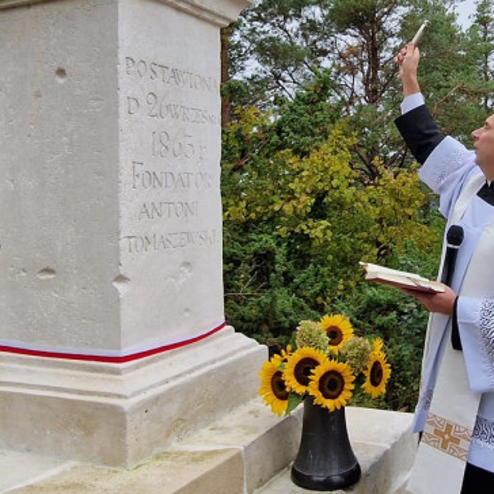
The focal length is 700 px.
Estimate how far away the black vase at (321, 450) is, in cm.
250.6
